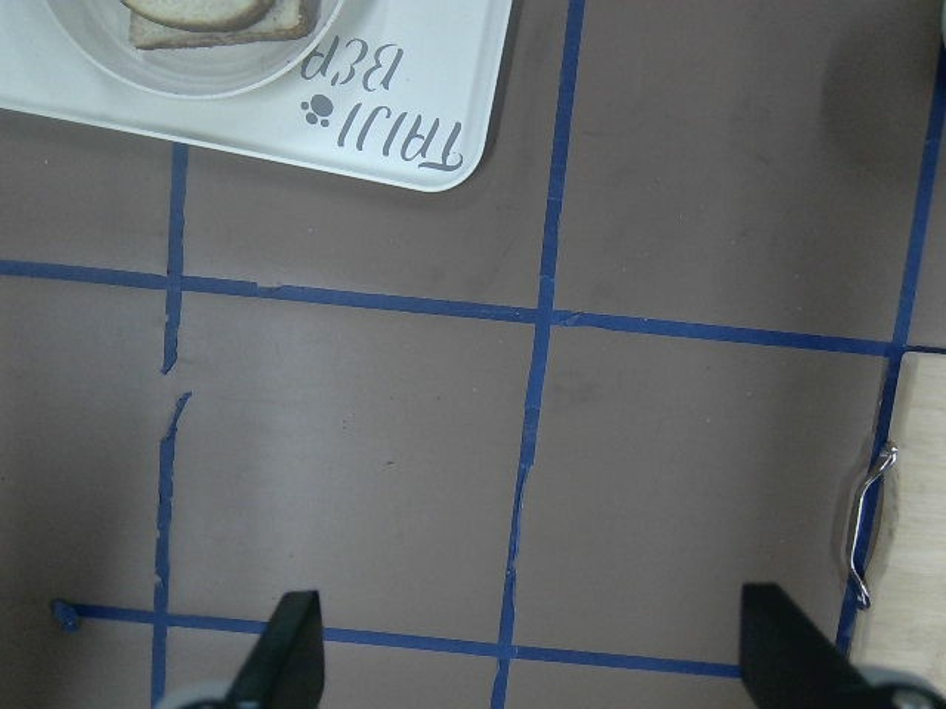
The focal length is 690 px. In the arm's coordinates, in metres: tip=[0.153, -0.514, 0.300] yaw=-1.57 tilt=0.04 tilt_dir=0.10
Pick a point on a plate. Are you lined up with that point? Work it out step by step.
Plate: at (209, 73)
Where the gripper would land: (497, 408)
Gap right in the picture ≈ -0.178 m
Gap up in the picture ≈ 0.221 m
Picture right, in the arm's axes = (cos(yaw), sin(yaw)) = (cos(-1.57), sin(-1.57)) = (0.001, -1.000)
Picture up, in the arm's axes = (-sin(yaw), cos(yaw)) = (1.000, 0.001)
Move = gap right · picture right + gap up · picture up = -0.178 · (0.001, -1.000) + 0.221 · (1.000, 0.001) = (0.221, 0.178) m
Goal = tip + move = (0.153, -0.514) + (0.221, 0.178) = (0.374, -0.336) m
Length of the move = √(0.221² + 0.178²) = 0.284 m
Lined up (within 0.02 m)? 0.284 ≥ 0.02, so no
